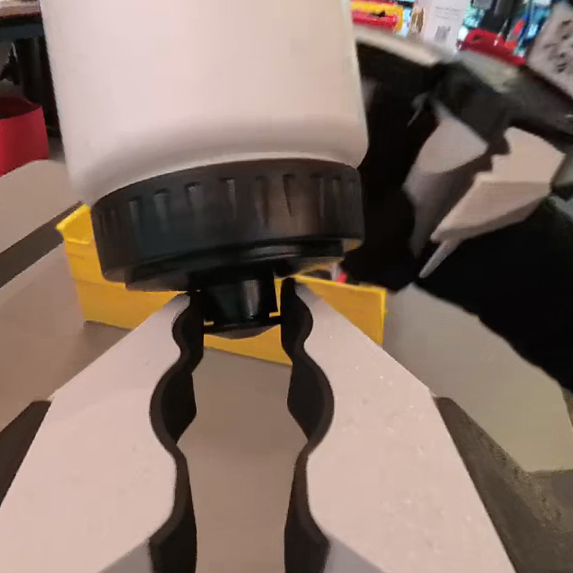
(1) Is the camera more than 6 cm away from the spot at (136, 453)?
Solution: Yes.
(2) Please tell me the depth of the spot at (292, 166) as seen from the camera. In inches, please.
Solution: 4.3 in.
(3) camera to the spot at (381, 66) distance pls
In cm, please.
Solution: 25.8 cm.
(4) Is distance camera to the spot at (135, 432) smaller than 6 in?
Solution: Yes.
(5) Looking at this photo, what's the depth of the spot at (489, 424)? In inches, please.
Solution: 18.2 in.
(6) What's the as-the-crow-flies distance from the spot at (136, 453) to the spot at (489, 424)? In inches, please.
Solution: 17.4 in.
